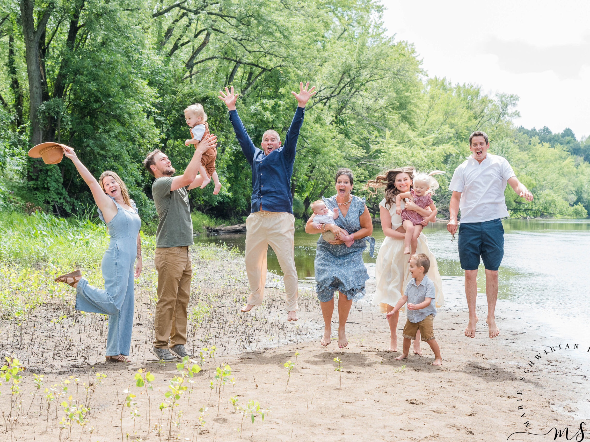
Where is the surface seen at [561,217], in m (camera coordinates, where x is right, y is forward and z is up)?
(38.90, 78.00, 0.45)

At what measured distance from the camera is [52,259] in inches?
443

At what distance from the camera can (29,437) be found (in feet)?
11.8

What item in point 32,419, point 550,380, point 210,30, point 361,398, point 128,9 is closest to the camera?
point 32,419

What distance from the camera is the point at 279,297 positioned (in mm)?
10239

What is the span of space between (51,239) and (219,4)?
1462 centimetres

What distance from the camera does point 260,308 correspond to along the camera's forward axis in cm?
910

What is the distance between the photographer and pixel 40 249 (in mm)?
11862

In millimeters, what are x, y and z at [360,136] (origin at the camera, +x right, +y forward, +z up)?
(4606, 37631, 5940)

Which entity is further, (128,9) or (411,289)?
(128,9)

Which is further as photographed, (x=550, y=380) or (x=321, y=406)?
(x=550, y=380)

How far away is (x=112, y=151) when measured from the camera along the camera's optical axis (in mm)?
19540

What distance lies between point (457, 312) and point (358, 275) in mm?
4185

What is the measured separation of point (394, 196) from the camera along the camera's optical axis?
652cm

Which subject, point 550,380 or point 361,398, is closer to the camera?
point 361,398

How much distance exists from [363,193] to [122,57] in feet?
81.9

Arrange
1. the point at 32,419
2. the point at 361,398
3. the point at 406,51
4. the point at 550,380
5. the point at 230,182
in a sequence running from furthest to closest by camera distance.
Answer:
the point at 406,51 → the point at 230,182 → the point at 550,380 → the point at 361,398 → the point at 32,419

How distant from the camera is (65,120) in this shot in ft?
62.3

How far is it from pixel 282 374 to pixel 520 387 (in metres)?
2.39

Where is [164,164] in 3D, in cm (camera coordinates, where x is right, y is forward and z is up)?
(-143, 593, 62)

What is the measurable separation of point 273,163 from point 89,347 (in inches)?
119

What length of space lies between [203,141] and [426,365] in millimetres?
3467

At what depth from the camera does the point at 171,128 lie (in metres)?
25.1
